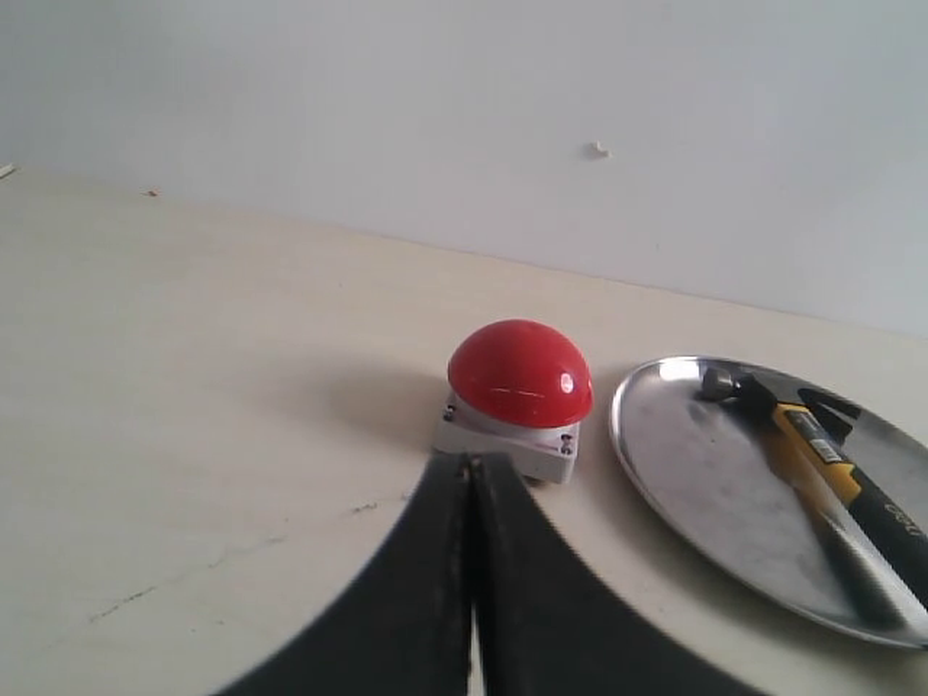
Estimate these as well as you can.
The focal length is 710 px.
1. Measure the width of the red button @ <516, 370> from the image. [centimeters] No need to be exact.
Around 8 centimeters
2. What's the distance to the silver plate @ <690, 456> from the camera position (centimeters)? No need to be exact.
Around 46 centimeters
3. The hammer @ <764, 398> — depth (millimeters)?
Around 524 millimeters
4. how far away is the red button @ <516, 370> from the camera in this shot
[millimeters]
Around 363 millimeters
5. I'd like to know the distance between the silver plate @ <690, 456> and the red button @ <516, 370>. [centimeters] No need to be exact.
Around 17 centimeters
